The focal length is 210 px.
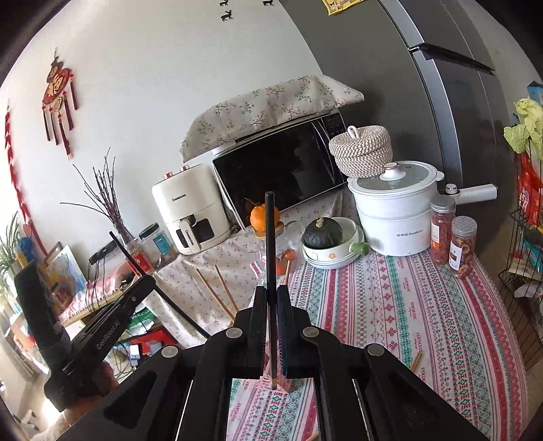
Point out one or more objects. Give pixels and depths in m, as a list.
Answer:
- cloth (390,317): 0.330 m
- pink basket (285,383): 0.283 m

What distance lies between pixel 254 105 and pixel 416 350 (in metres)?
0.687

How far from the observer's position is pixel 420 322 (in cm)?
28.6

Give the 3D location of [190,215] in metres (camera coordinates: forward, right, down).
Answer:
(0.665, -0.276, -0.079)

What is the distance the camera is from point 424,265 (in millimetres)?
384

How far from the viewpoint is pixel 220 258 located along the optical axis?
73.2 centimetres

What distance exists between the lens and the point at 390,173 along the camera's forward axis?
417mm

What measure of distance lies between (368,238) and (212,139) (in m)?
0.488

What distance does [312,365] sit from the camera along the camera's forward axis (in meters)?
0.065

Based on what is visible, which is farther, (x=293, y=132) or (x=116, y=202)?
(x=116, y=202)

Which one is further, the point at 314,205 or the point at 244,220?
the point at 314,205

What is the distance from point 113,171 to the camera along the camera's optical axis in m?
0.763

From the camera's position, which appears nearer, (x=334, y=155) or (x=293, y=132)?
(x=334, y=155)

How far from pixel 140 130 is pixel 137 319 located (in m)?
0.887

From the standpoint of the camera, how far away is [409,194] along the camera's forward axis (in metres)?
0.342

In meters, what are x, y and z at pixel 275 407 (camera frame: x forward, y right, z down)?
(0.265, 0.004, 0.281)

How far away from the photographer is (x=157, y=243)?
697mm

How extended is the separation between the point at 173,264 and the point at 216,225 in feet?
0.726
